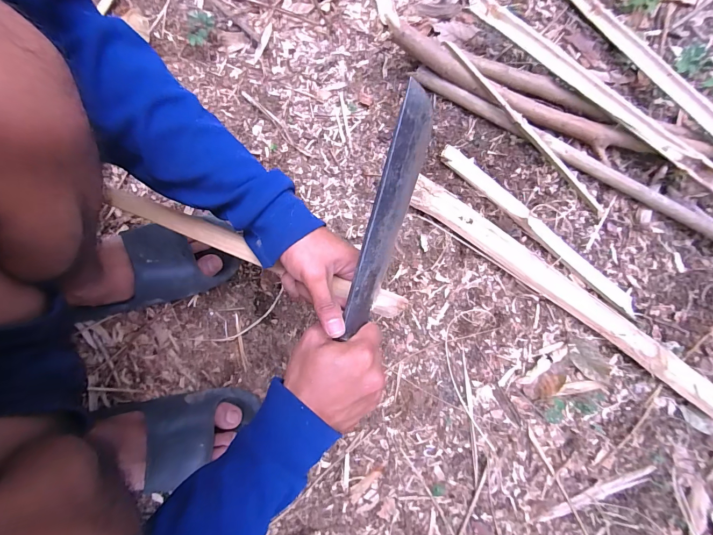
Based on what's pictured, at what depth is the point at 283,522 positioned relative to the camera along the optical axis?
0.462m

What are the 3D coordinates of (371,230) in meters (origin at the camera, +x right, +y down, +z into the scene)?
(0.012, -0.030, 0.285)

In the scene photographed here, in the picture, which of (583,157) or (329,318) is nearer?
(329,318)

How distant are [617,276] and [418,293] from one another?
30.5 centimetres

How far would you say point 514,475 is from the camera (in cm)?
48.4

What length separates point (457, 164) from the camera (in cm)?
53.6

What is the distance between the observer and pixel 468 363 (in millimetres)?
508

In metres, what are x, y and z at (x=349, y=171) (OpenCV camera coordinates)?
(-0.012, -0.153, 0.547)

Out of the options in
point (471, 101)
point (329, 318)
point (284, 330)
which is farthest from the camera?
point (471, 101)

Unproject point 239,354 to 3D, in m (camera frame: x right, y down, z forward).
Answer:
(-0.170, 0.126, 0.494)

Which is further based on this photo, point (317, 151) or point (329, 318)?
point (317, 151)

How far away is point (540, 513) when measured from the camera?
18.82 inches

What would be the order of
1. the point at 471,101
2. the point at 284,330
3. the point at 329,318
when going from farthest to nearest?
the point at 471,101, the point at 284,330, the point at 329,318

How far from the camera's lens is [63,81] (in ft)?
0.562

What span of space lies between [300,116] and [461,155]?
26.3 centimetres

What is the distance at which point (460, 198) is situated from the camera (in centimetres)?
54.0

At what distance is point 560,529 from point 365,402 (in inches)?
15.63

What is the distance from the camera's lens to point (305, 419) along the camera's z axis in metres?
0.290

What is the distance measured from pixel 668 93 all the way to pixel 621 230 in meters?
0.238

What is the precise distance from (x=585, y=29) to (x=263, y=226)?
2.207 ft

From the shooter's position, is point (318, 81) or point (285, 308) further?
point (318, 81)

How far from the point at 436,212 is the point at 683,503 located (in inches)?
20.78

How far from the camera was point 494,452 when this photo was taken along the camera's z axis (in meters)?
0.478
